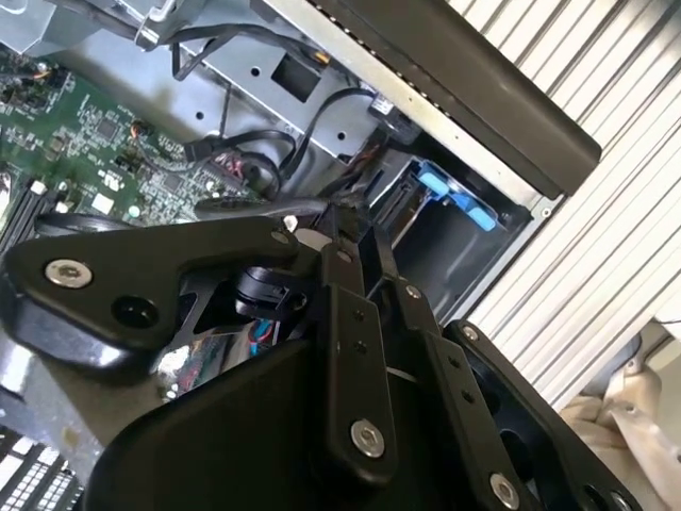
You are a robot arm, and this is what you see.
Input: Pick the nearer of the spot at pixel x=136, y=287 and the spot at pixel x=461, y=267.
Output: The spot at pixel x=136, y=287.
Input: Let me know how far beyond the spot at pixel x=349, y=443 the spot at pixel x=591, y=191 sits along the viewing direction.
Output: 32.6 centimeters.
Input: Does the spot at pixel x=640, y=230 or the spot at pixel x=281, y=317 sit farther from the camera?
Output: The spot at pixel x=640, y=230.
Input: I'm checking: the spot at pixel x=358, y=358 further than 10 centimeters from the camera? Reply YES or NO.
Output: NO.
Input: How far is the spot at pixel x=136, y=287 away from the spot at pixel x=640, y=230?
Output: 46.8 centimeters.
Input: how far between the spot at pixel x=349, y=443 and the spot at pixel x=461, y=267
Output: 20.5 centimeters.
